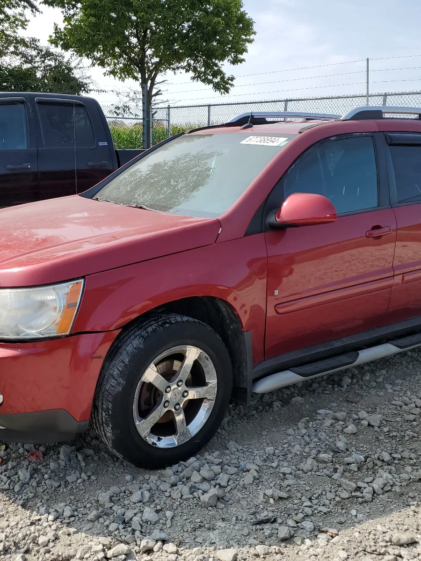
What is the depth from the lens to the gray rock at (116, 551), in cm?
252.3
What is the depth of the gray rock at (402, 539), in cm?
262.7
